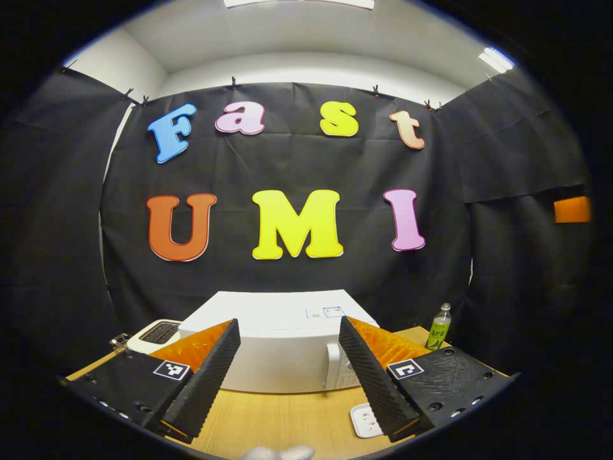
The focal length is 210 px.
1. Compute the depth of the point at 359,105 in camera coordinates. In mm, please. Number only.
827
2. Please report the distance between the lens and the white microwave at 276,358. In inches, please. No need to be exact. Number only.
12
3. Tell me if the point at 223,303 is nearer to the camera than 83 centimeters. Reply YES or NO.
YES
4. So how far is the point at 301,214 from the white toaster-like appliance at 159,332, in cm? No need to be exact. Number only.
64
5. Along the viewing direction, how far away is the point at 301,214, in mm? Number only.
750
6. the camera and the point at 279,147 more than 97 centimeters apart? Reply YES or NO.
NO
